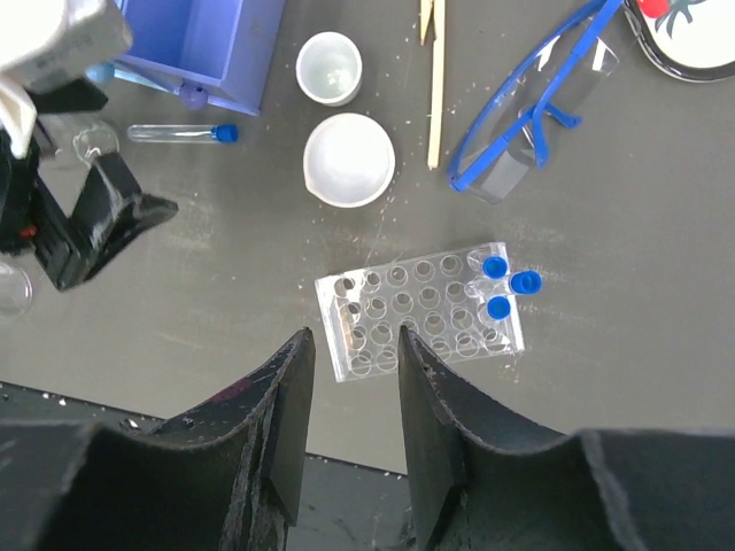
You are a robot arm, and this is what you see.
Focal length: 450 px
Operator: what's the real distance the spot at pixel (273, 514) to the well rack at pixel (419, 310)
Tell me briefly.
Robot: That's roughly 270 mm.
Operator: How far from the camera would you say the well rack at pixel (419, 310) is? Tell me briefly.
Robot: Its depth is about 343 mm.
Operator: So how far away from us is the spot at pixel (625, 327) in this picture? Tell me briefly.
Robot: The depth is 326 mm.
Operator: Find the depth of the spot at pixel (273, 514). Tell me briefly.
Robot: Around 80 mm.
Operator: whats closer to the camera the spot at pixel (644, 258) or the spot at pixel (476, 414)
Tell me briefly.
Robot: The spot at pixel (476, 414) is closest.
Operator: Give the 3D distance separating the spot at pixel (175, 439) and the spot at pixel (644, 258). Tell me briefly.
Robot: Straight line: 344 mm.
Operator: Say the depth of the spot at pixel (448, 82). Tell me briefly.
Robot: 326 mm.
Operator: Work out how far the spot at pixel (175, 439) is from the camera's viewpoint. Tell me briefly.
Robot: Somewhere near 63 mm.
